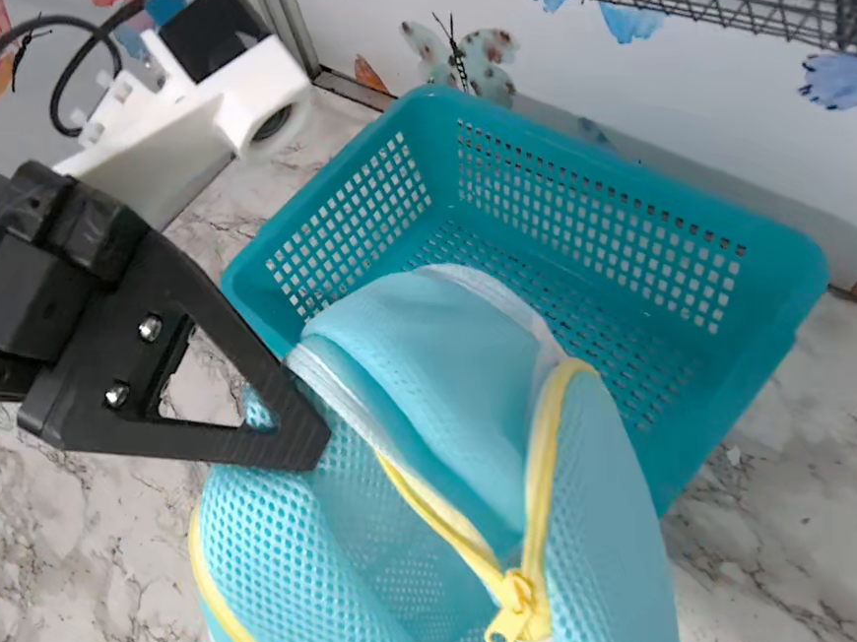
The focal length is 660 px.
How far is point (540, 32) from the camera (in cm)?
54.7
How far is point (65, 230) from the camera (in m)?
0.181
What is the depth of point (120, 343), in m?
0.196
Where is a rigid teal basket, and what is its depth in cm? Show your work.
Pixel: (671, 285)
Edge pixels: (297, 193), (762, 383)
Apparent span = sqrt((762 - 297)^2 + (383 - 193)^2) = 502 px
Real span: about 35.5 cm
Distance from the camera = focal length * real span / apparent span = 660 * 35.5 / 502 = 46.7 cm
